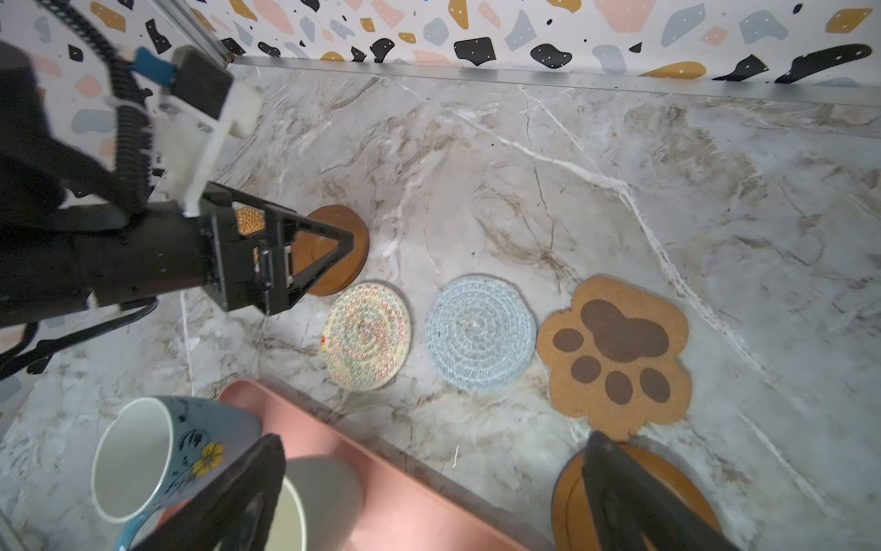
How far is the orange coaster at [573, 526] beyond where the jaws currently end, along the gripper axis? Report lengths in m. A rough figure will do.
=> About 0.06 m
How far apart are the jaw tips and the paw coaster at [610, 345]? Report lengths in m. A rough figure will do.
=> About 0.23 m
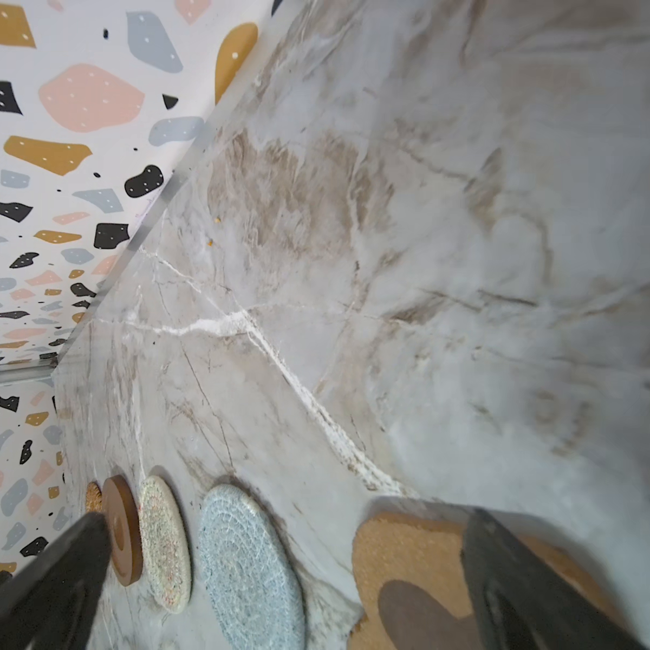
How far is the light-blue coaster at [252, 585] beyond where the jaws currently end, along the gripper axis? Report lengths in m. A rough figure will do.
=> About 0.07 m
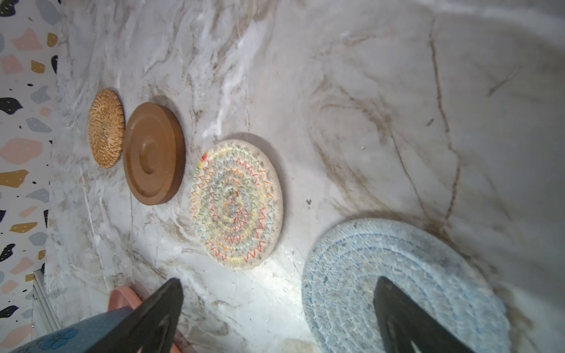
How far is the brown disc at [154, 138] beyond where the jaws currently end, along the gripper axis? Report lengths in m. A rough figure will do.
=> About 0.16 m
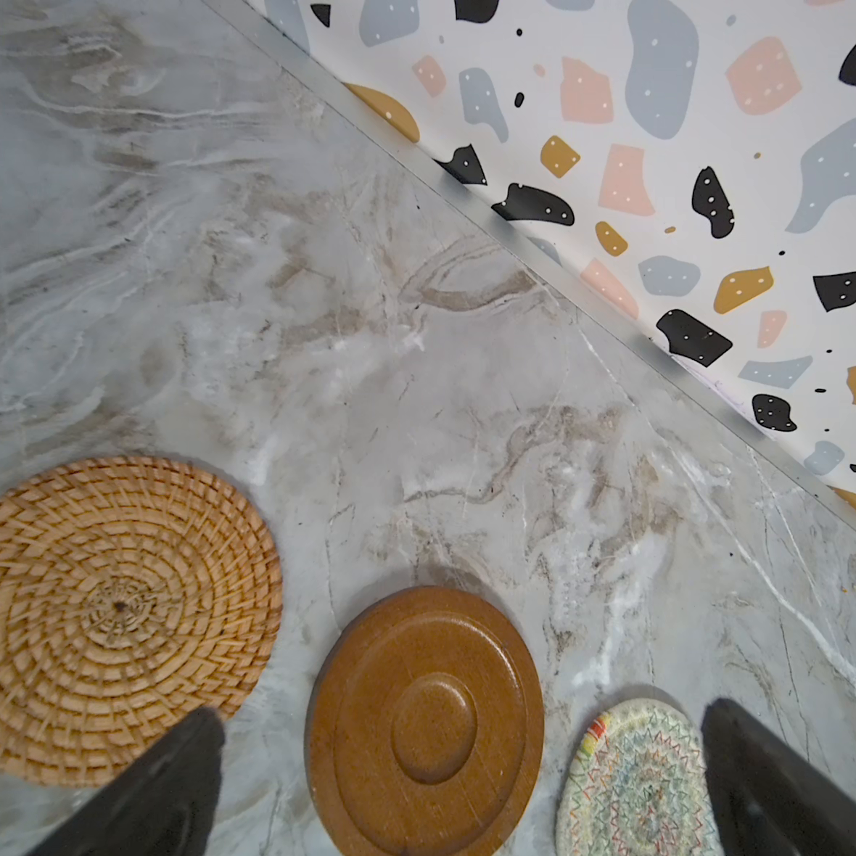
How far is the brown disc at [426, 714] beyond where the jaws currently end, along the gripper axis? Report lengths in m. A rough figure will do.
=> About 0.08 m
